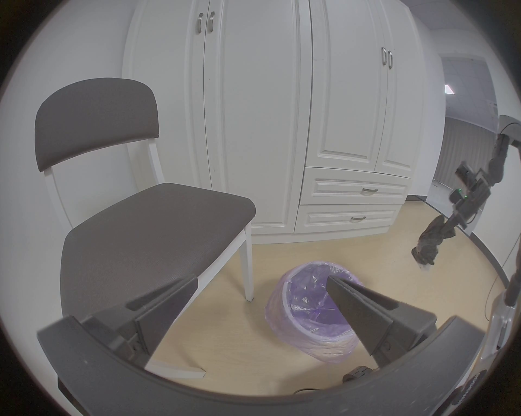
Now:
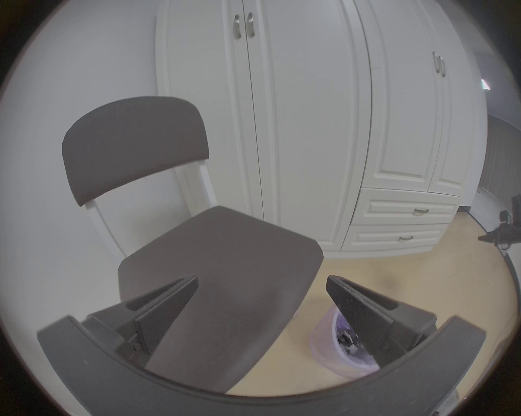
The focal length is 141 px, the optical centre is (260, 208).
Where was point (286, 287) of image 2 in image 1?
[211, 229]
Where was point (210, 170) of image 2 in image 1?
[160, 151]
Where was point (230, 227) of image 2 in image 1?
[171, 194]
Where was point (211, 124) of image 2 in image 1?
[165, 108]
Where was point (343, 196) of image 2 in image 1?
[289, 175]
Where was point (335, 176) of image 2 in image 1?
[279, 156]
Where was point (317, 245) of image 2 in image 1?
[250, 201]
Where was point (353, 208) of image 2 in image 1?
[299, 188]
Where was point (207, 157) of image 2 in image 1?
[157, 135]
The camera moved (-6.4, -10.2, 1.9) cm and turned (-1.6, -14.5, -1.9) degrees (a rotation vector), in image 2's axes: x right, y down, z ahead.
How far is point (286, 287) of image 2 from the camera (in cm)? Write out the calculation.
Match in image 1: (211, 229)
Lens distortion: too large to triangulate
Estimated depth ~ 20.5 cm
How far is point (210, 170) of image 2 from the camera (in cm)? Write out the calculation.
Match in image 1: (160, 151)
Lens distortion: too large to triangulate
Estimated depth ~ 56.0 cm
